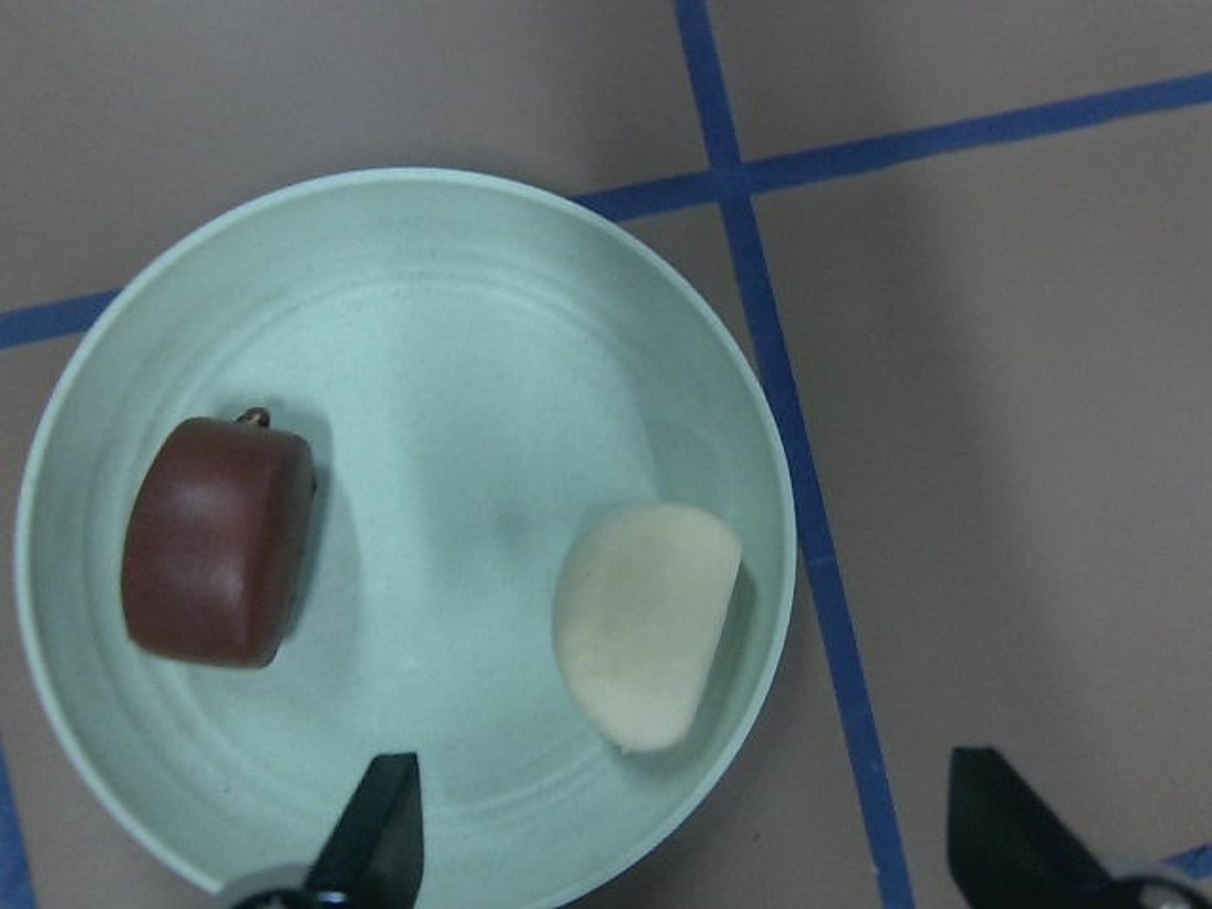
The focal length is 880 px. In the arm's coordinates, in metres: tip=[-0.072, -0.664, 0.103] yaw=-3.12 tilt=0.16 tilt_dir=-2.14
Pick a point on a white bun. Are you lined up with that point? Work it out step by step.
White bun: at (648, 622)
Where the gripper would land: (641, 697)
Gap right in the image ≈ 0.001 m
Gap up in the image ≈ 0.019 m
Image right, in the arm's axes = (cos(yaw), sin(yaw)) = (cos(-3.12), sin(-3.12)) = (-1.000, -0.022)
Image up, in the arm's axes = (-sin(yaw), cos(yaw)) = (0.022, -1.000)
Move = gap right * image right + gap up * image up = 0.001 * (-1.000, -0.022) + 0.019 * (0.022, -1.000) = (-0.001, -0.019) m
Target = tip + move = (-0.072, -0.664) + (-0.001, -0.019) = (-0.073, -0.683) m
Distance to move = sqrt((-0.001)^2 + (-0.019)^2) = 0.019 m
Lined up (within 0.02 m)? 0.019 < 0.02, so yes
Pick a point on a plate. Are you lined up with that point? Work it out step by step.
Plate: at (474, 360)
Where the gripper would land: (641, 697)
Gap right in the image ≈ -0.043 m
Gap up in the image ≈ 0.089 m
Image right, in the arm's axes = (cos(yaw), sin(yaw)) = (cos(-3.12), sin(-3.12)) = (-1.000, -0.022)
Image up, in the arm's axes = (-sin(yaw), cos(yaw)) = (0.022, -1.000)
Move = gap right * image right + gap up * image up = -0.043 * (-1.000, -0.022) + 0.089 * (0.022, -1.000) = (0.045, -0.088) m
Target = tip + move = (-0.072, -0.664) + (0.045, -0.088) = (-0.027, -0.752) m
Distance to move = sqrt(0.045^2 + (-0.088)^2) = 0.099 m
Lined up (within 0.02 m)? 0.099 >= 0.02, so no
